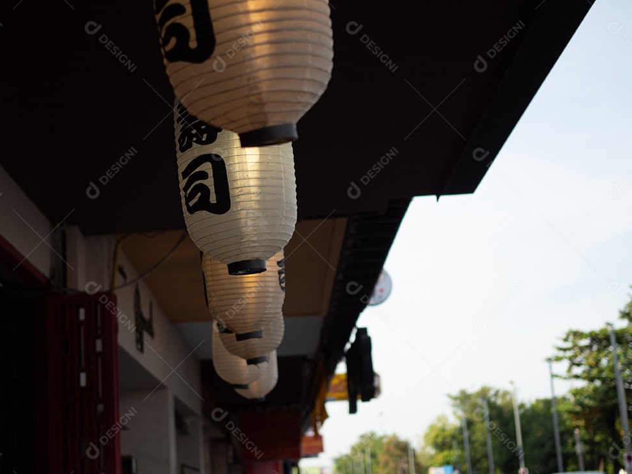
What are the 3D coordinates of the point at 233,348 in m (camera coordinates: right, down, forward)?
(-0.61, 0.83, 5.82)

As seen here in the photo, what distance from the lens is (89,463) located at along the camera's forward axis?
6.39 m

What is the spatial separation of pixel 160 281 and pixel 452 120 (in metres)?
6.06

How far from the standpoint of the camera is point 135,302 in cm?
961

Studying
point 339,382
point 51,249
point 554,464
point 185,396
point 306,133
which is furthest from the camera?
point 554,464

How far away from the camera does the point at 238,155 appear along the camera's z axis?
11.5ft

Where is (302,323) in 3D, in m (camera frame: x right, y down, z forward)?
(-0.25, 1.53, 13.82)

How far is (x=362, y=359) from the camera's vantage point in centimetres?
1071

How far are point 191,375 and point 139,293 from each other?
505 centimetres

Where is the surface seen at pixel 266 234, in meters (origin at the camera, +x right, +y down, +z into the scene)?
(-0.22, -0.01, 3.50)

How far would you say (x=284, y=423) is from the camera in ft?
69.7

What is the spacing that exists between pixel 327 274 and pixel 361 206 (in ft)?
11.5

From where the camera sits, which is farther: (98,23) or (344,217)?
(344,217)

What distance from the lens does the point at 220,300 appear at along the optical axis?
5.10 meters

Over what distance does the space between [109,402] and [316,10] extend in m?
4.80

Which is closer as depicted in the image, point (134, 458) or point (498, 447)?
point (134, 458)

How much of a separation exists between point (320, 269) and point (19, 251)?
5.12m

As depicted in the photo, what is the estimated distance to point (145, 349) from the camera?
32.6 ft

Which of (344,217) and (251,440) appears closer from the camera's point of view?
(344,217)

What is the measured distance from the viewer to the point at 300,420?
79.3 ft

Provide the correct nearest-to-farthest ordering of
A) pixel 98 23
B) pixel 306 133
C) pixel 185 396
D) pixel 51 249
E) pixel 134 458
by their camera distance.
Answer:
pixel 98 23 < pixel 306 133 < pixel 51 249 < pixel 134 458 < pixel 185 396

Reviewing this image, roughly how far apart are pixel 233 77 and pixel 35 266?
181 inches

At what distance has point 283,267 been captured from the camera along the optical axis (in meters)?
5.32
